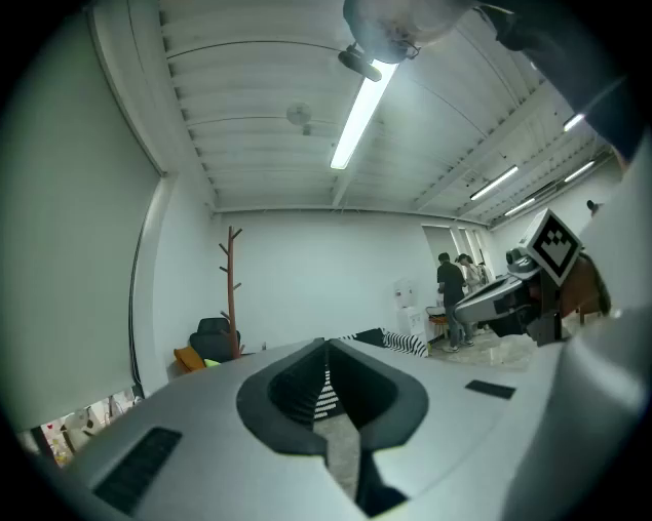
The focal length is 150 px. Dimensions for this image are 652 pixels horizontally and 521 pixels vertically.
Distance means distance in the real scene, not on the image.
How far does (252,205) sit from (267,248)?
770 millimetres

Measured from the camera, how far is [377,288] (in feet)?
8.519

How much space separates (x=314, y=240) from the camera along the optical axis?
2.594m

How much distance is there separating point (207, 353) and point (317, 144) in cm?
272.8

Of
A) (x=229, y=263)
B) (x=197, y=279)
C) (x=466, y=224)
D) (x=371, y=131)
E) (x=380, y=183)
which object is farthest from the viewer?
(x=466, y=224)

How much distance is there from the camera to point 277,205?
2.427 metres

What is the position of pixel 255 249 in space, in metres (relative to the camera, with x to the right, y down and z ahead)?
(-1.107, -0.169, 2.301)

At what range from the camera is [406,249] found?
10.009 feet

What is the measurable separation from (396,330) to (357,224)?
2092 mm

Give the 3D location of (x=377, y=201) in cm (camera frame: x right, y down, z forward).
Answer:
(107.6, -124.0, 305.8)

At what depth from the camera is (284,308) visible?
2.143 m

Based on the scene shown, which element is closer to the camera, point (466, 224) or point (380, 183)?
point (380, 183)

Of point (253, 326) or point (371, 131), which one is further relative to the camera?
point (253, 326)

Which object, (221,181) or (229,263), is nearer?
(229,263)

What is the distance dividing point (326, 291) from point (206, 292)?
1.748 meters

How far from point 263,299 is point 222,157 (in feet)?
6.612

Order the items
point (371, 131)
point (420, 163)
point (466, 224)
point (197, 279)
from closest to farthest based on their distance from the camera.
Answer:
point (371, 131) < point (197, 279) < point (420, 163) < point (466, 224)

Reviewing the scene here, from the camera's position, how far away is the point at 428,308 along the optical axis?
2.619 meters

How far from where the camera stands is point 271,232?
245.7 centimetres

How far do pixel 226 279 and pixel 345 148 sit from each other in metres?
2.298

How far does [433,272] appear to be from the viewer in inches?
121.90

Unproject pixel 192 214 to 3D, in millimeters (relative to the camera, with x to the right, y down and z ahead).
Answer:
(-1678, -578, 1559)

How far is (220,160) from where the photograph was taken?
62.34 inches
